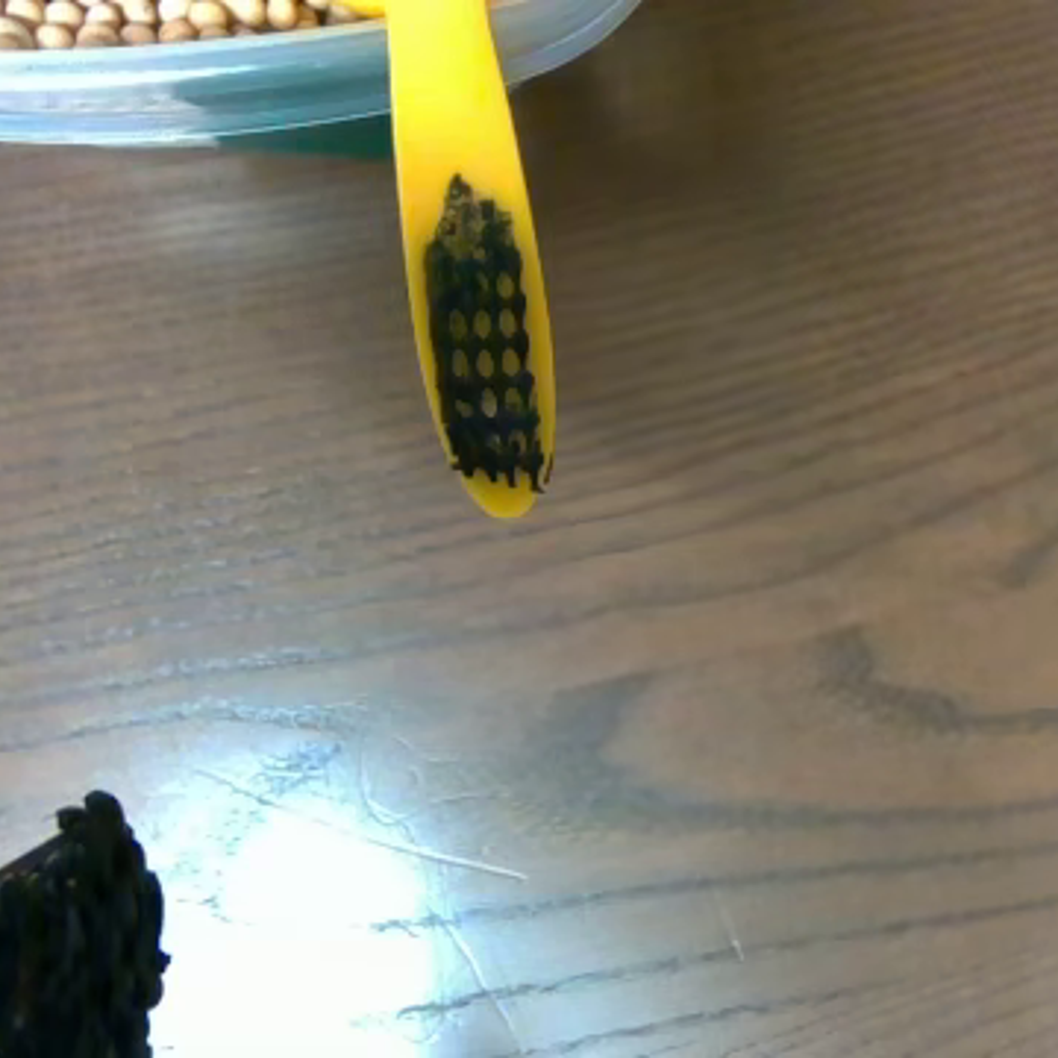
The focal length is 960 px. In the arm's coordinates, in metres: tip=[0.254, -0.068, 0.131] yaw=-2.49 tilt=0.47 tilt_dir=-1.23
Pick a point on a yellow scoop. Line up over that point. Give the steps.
Yellow scoop: at (462, 295)
Spot straight below the gripper: (504, 676)
Error right in the picture ≈ -0.013 m
Error up in the picture ≈ 0.074 m
Picture right, in the arm's axes = (cos(yaw), sin(yaw)) = (cos(-2.49), sin(-2.49)) = (-0.795, -0.606)
Picture up, in the arm's axes = (-sin(yaw), cos(yaw)) = (0.606, -0.795)
Move = error right × picture right + error up × picture up = -0.013 × (-0.795, -0.606) + 0.074 × (0.606, -0.795) = (0.055, -0.051) m
Target = tip + move = (0.254, -0.068) + (0.055, -0.051) = (0.309, -0.119) m
Length of the move = √(0.055² + (-0.051)²) = 0.075 m
Lined up to begin with (within 0.02 m)? 0.075 ≥ 0.02, so no
